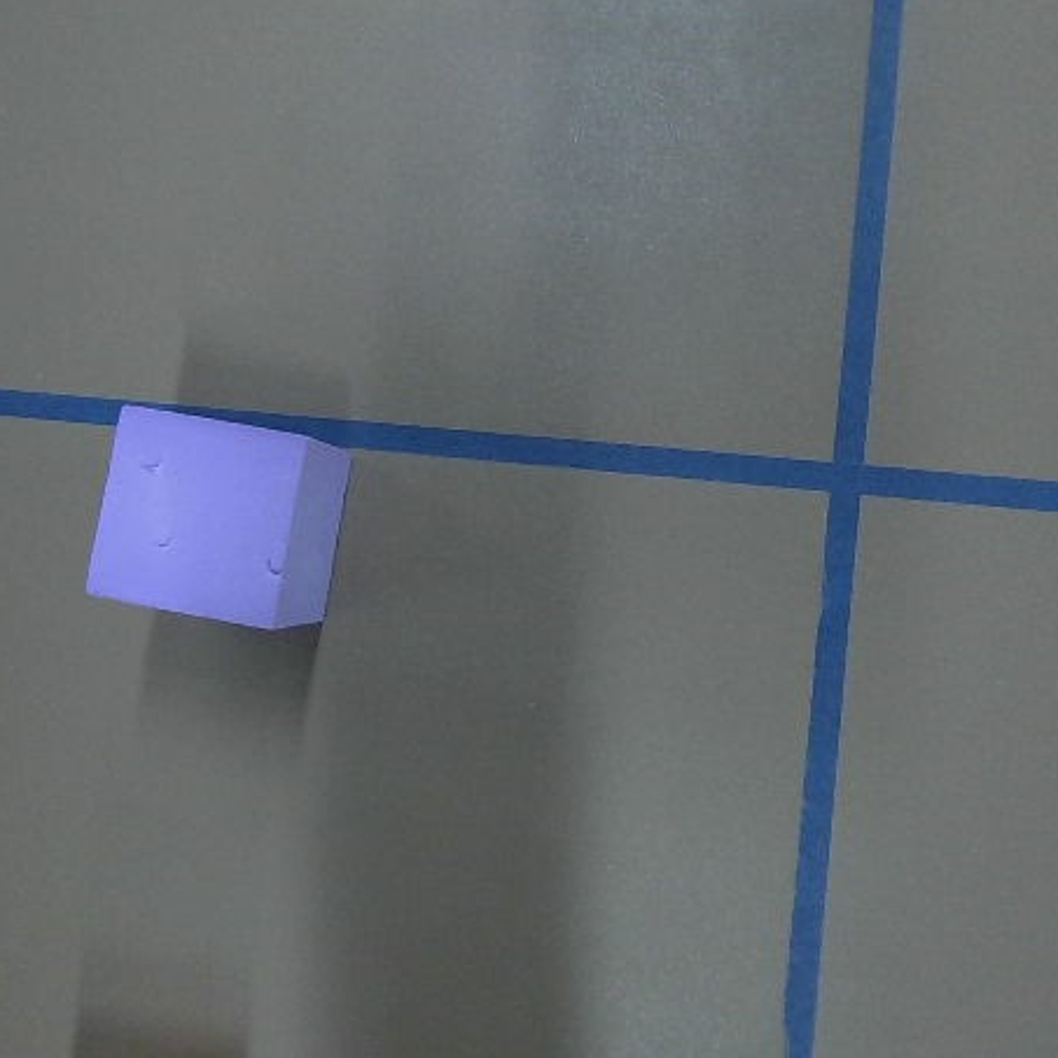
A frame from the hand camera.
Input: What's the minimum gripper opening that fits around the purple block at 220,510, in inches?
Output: 3.1 in
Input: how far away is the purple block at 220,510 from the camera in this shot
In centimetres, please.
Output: 33.1 cm
